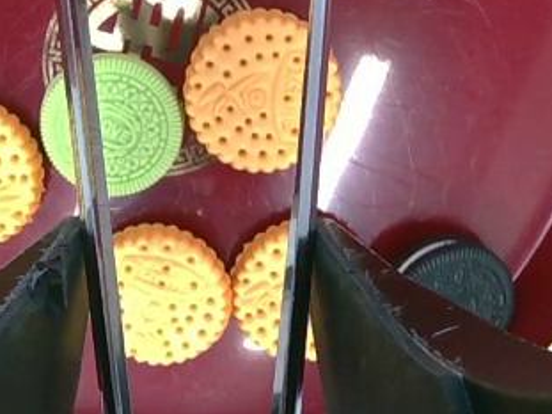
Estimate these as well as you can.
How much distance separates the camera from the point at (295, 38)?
about 20.1 cm
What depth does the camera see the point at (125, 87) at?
about 20.5 cm
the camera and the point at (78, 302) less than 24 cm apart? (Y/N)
Y
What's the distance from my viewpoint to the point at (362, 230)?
about 23.5 cm
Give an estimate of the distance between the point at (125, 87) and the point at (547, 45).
about 13.1 cm
